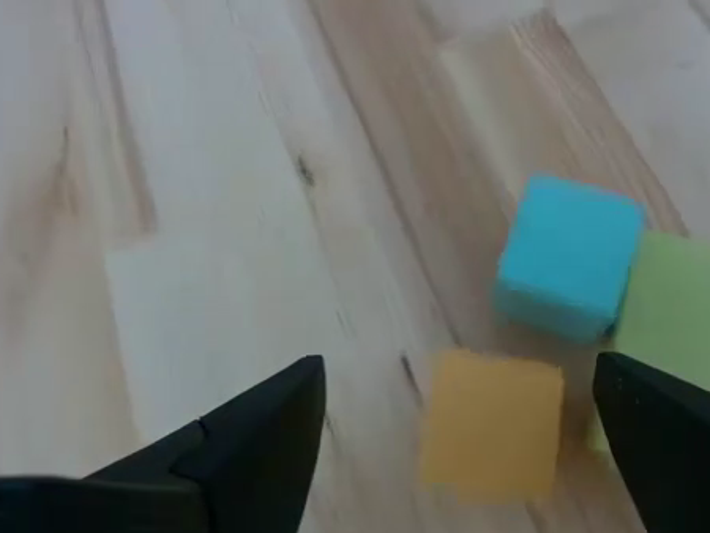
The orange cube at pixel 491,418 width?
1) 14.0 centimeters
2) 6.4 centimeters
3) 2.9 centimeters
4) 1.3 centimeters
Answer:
3) 2.9 centimeters
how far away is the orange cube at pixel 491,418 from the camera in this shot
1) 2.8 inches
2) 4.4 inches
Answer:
2) 4.4 inches
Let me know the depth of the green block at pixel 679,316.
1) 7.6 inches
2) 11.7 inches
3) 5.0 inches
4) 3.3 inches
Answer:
3) 5.0 inches
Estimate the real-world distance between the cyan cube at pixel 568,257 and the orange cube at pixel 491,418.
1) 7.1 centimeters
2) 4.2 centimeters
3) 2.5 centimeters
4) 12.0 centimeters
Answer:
2) 4.2 centimeters
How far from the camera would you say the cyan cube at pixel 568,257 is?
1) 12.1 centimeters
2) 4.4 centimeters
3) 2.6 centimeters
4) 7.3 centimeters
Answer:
1) 12.1 centimeters
